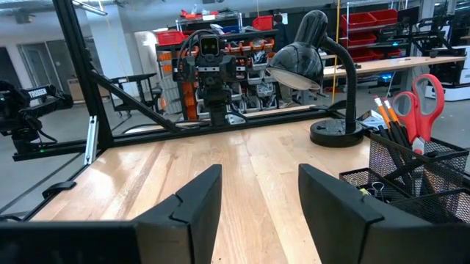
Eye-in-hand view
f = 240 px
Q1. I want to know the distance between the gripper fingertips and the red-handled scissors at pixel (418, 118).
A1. 0.332 m.

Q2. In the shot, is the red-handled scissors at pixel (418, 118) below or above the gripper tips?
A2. Above.

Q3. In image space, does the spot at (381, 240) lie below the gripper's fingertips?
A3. Yes.

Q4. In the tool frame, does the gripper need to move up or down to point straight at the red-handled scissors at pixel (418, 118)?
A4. Down.

